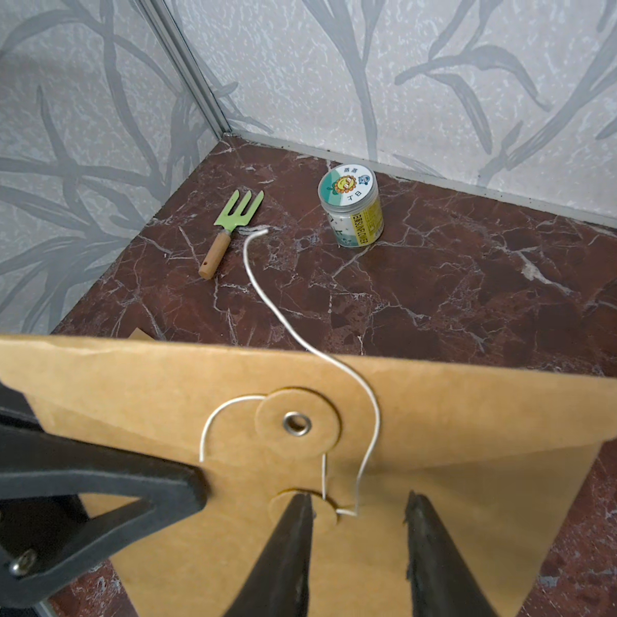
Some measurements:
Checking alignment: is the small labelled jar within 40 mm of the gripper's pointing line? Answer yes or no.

yes

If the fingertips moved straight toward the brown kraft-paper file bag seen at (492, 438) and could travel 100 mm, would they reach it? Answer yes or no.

yes

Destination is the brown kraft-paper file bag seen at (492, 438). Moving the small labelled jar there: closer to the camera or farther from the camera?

closer

